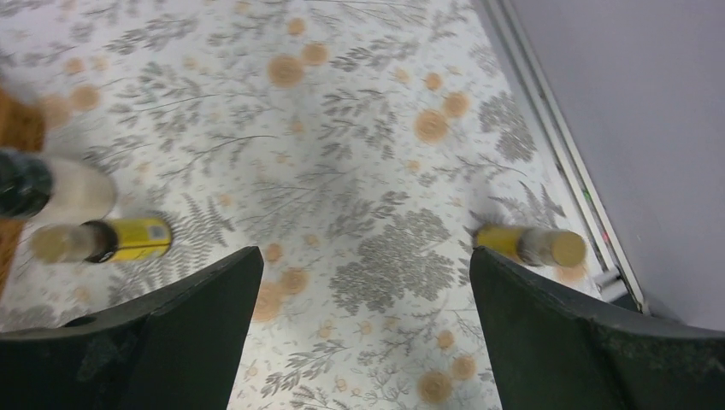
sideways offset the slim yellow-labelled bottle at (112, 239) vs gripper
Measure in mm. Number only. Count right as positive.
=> -208
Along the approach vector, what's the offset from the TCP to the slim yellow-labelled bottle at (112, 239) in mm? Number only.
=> 92
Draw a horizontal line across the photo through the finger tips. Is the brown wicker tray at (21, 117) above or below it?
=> above
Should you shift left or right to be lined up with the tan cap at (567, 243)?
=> right
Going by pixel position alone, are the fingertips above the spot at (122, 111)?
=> no
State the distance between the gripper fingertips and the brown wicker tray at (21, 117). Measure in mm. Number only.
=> 425
